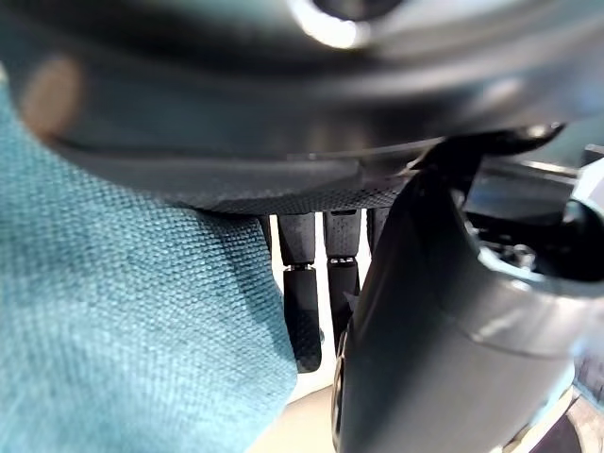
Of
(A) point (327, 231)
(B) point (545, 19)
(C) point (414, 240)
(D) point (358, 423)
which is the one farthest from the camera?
(A) point (327, 231)

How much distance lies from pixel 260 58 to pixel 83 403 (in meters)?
0.079

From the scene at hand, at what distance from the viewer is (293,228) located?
0.124 meters

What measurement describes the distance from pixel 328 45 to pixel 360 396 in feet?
0.262

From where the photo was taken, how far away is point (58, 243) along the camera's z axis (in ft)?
0.220

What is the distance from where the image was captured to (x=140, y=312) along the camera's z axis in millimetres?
74

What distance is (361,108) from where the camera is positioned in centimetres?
4.8

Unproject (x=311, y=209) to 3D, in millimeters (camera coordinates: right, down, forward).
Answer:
(-1, -8, 84)

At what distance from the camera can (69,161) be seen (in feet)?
0.201

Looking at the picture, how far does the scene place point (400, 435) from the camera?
70 millimetres

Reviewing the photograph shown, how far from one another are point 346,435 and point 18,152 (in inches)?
4.50

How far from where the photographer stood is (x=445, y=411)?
60 mm

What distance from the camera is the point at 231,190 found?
6.9cm

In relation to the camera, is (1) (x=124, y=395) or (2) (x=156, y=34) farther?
(1) (x=124, y=395)

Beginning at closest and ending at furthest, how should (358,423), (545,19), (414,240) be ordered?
(545,19) < (414,240) < (358,423)

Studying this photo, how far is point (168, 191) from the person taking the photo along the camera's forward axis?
0.223ft

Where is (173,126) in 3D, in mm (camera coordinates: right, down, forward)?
(-26, -20, 52)

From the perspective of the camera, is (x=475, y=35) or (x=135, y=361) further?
(x=135, y=361)

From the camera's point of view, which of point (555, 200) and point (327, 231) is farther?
point (327, 231)

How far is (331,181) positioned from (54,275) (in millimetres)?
67

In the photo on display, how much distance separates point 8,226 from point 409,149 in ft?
0.287

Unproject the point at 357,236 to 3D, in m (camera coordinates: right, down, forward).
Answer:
(0.019, 0.000, 0.133)
